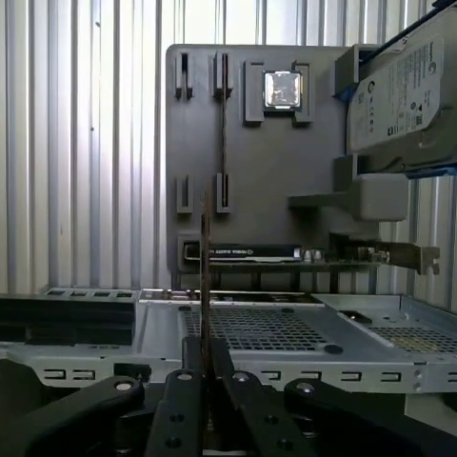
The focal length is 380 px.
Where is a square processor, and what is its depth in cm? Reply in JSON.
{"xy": [282, 85], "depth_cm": 34.0}
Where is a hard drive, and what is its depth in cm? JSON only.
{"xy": [412, 121], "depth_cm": 26.3}
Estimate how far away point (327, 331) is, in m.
0.25
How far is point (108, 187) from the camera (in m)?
0.36
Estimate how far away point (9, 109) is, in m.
0.35
